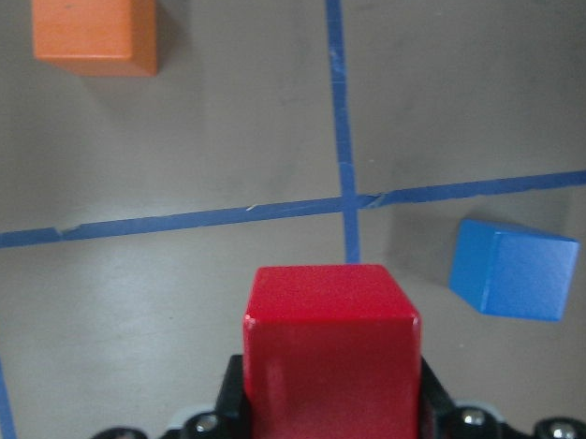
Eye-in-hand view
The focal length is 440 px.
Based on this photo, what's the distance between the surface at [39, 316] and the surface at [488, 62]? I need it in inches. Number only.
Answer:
13.2
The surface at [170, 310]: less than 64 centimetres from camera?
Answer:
yep
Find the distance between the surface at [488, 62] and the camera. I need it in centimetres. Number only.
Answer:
27.5
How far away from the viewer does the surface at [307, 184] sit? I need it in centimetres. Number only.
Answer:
28.2
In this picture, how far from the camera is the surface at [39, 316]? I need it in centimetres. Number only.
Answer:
28.8
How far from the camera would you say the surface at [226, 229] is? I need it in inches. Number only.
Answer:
11.2
